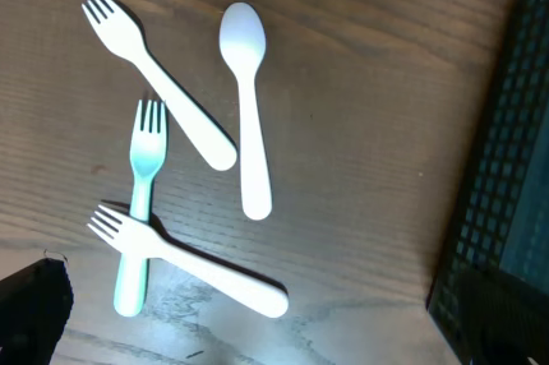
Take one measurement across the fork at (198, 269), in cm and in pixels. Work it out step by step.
Actual span ≈ 16.1 cm
Edges: (92, 219), (285, 311)
Apparent span = √((285 − 92)² + (311 − 219)²) = 214 px
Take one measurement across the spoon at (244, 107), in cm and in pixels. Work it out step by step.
Actual span ≈ 15.9 cm
Edges: (241, 2), (249, 217)
Apparent span = √((249 − 241)² + (217 − 2)²) = 215 px
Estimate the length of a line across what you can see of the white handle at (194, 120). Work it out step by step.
Actual span ≈ 10.1 cm
Edges: (145, 59), (231, 166)
Apparent span = √((231 − 145)² + (166 − 59)²) = 137 px
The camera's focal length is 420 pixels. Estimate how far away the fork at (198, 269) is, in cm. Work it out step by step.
Depth = focal length × actual span / apparent span = 420 × 16.1 / 214 = 31.6 cm
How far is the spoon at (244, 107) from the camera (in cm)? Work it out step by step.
Depth = focal length × actual span / apparent span = 420 × 15.9 / 215 = 31.1 cm
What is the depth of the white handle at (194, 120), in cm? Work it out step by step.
Depth = focal length × actual span / apparent span = 420 × 10.1 / 137 = 31.0 cm
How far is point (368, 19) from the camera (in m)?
0.313
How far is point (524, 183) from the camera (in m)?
0.239
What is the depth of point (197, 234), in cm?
31.3
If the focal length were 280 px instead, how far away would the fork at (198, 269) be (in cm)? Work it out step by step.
Depth = focal length × actual span / apparent span = 280 × 16.1 / 214 = 21.1 cm
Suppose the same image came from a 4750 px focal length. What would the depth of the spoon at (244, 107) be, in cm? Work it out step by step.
Depth = focal length × actual span / apparent span = 4750 × 15.9 / 215 = 351.3 cm
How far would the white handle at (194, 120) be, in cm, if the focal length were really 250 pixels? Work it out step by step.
Depth = focal length × actual span / apparent span = 250 × 10.1 / 137 = 18.4 cm
